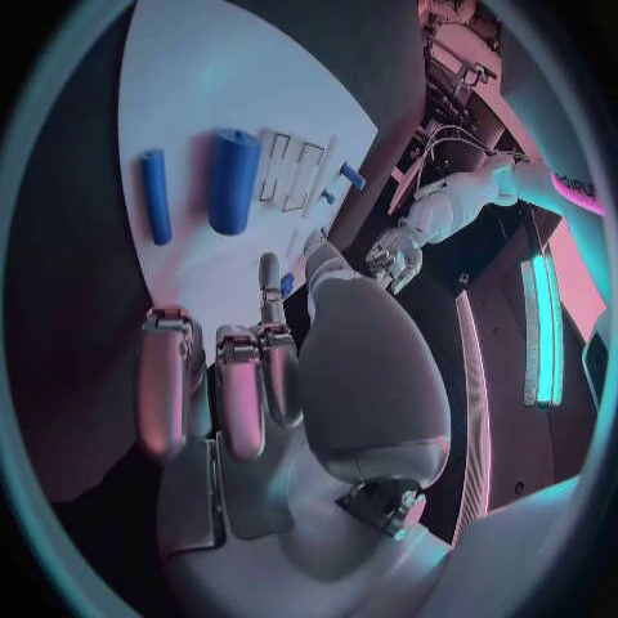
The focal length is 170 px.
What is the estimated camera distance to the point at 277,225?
0.224 metres

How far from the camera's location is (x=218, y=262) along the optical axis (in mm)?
170

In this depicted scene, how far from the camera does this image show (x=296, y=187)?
177 millimetres

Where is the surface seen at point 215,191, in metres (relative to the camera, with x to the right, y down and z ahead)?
(-0.062, -0.066, 0.102)

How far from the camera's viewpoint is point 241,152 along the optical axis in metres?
0.086

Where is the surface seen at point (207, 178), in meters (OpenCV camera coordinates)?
(-0.074, -0.079, 0.106)

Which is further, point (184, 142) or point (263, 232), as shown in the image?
point (263, 232)

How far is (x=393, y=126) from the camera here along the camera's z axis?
30.6 cm

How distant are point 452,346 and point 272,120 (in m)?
2.459

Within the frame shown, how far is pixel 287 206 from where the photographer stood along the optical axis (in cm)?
18.5

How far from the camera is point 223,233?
123mm

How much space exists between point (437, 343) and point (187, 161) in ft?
6.856

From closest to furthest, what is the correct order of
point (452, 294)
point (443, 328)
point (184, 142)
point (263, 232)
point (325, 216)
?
point (184, 142), point (263, 232), point (325, 216), point (443, 328), point (452, 294)

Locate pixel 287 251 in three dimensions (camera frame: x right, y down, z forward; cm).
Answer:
(-3.0, -7.9, 29.6)

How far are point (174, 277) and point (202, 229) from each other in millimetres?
44

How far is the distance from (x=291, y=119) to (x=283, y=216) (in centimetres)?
10.8

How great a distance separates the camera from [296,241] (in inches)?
11.86

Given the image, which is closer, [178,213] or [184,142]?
[184,142]

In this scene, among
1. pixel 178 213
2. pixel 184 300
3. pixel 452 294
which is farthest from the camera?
pixel 452 294

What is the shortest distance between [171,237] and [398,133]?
1.870 ft

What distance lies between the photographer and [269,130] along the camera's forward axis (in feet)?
0.396

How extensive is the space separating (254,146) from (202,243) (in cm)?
8.7
